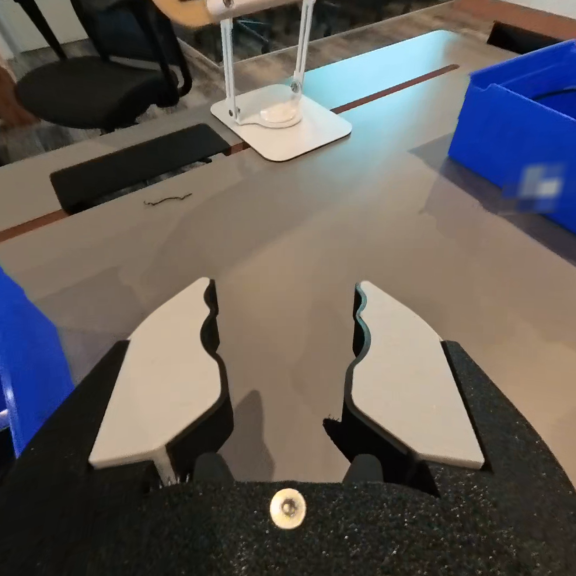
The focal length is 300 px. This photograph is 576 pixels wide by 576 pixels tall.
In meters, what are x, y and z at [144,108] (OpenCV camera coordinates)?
(-0.564, -0.696, 1.211)

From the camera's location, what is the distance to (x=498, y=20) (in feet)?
2.26

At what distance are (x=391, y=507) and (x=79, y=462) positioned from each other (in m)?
0.06

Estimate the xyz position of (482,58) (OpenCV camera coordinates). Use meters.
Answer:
(0.423, -0.493, 0.675)

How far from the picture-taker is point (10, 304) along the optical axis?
216 millimetres

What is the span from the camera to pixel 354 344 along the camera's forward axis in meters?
0.12

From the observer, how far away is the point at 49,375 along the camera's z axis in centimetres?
21.8

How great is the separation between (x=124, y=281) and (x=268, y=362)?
189 millimetres

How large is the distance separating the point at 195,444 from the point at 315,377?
208mm

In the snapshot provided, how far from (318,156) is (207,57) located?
9.109ft

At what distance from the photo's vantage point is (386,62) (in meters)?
0.67

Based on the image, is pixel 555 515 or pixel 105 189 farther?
pixel 105 189

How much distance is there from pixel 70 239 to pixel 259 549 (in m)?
0.43

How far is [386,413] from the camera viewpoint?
0.219 ft

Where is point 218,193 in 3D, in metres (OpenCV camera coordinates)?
(-0.096, -0.128, 0.417)

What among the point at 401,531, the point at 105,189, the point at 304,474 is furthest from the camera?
the point at 105,189

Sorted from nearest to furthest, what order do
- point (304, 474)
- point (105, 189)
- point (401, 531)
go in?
point (401, 531), point (304, 474), point (105, 189)

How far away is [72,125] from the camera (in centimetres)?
110.8

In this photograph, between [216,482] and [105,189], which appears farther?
[105,189]

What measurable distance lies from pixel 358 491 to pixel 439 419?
2.8 cm

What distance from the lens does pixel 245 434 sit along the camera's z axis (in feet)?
0.77

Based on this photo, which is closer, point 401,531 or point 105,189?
point 401,531

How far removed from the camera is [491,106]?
0.37 m
